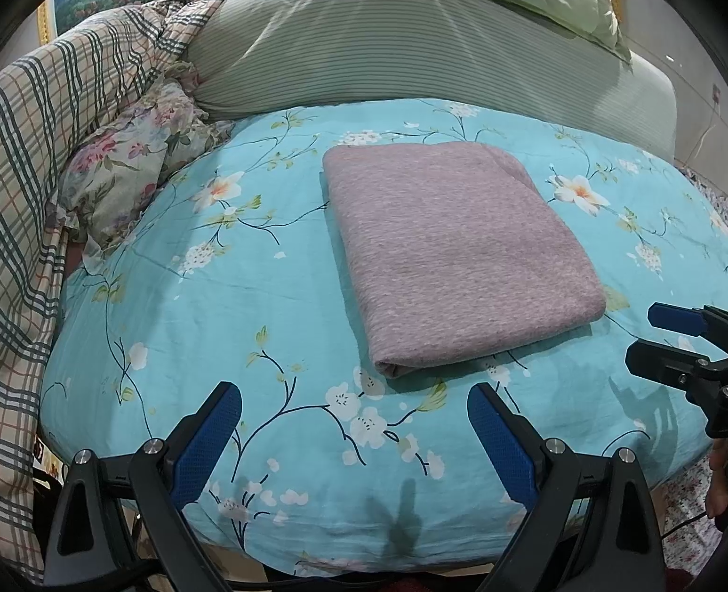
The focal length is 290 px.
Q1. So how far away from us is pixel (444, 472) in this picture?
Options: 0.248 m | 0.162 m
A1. 0.162 m

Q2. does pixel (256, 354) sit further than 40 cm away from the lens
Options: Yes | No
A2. No

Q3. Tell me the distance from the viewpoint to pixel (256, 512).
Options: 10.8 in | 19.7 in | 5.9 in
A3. 5.9 in

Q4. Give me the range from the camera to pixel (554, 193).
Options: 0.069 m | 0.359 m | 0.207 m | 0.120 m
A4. 0.359 m

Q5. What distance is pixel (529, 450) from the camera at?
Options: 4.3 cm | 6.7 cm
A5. 6.7 cm

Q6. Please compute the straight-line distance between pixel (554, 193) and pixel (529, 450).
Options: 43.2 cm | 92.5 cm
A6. 43.2 cm

